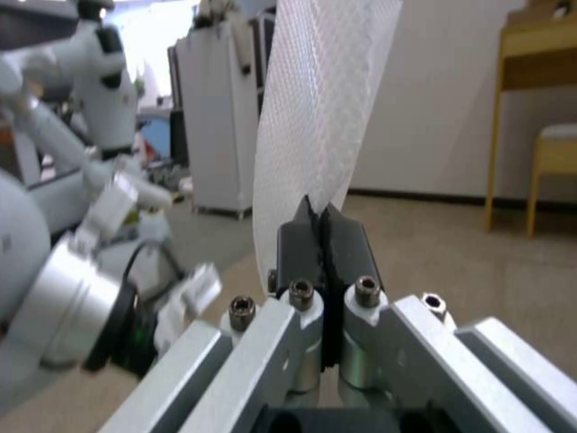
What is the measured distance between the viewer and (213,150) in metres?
2.263

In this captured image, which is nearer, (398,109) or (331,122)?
(331,122)

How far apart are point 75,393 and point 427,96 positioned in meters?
2.251

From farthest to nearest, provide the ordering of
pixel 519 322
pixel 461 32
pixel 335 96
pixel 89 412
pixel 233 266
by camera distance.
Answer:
pixel 461 32
pixel 233 266
pixel 519 322
pixel 89 412
pixel 335 96

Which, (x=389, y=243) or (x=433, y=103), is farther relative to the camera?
(x=433, y=103)

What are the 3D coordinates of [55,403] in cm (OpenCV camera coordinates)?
(-66.9, 40.4, 84.2)

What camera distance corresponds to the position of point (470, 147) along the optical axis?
1.962 meters

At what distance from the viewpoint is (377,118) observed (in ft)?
7.443

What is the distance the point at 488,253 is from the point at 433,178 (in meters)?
0.801

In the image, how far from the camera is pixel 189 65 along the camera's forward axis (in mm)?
2232

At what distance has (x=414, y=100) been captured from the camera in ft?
6.911

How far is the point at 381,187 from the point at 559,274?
1270 mm

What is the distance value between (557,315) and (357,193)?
1607mm

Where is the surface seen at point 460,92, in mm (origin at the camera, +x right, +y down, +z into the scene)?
(1148, -620, 1945)

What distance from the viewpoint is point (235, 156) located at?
2167 mm

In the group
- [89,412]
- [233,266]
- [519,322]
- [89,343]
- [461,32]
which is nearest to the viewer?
[89,343]

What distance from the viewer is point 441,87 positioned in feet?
6.564

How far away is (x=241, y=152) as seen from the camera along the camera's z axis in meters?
2.193

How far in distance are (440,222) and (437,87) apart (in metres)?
0.737

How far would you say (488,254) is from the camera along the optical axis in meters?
1.393

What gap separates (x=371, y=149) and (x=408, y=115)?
1.088 feet

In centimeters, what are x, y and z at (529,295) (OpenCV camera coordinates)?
(90.3, 22.2, 109.1)

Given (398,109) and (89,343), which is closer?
(89,343)
